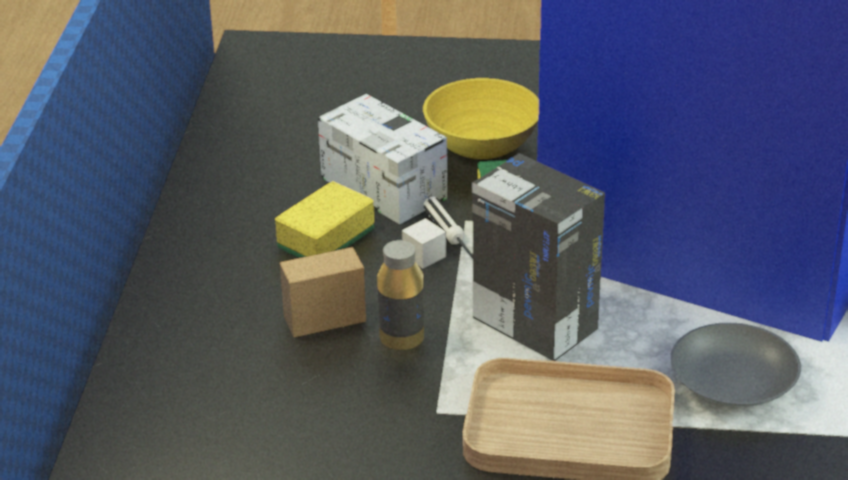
[request] Judging from the image, how far is the screwdriver at (445, 222) from the tray at (569, 420)? Use a full sentence.
[reply] The screwdriver at (445, 222) and the tray at (569, 420) are 0.32 metres apart.
[request] Could you estimate how far the bowl at (482, 116) is from the camera? Tell me briefly.
[reply] The depth of the bowl at (482, 116) is 2.09 metres.
[request] Estimate the distance between the camera and the screwdriver at (445, 222). Tell me briefly.
[reply] The screwdriver at (445, 222) is at a depth of 1.90 metres.
[request] Looking at this photo, what's the depth of the box at (323, 292)? Tell me briefly.
[reply] The box at (323, 292) is at a depth of 1.76 metres.
[request] Where along the depth axis is the tray at (569, 420), counting from the camera? Use a full sentence.
[reply] The tray at (569, 420) lies at roughly 1.66 metres from the camera.
[request] Let me know the depth of the spot at (575, 410). Use a full sentence.
[reply] Along the camera's viewing axis, the spot at (575, 410) is 1.67 metres out.
[request] Out of the spot at (777, 366) and the spot at (468, 25), which one is the farther away? Use a full sentence.
[reply] Comparing the spot at (777, 366) with the spot at (468, 25), the object at greater depth is the spot at (468, 25).
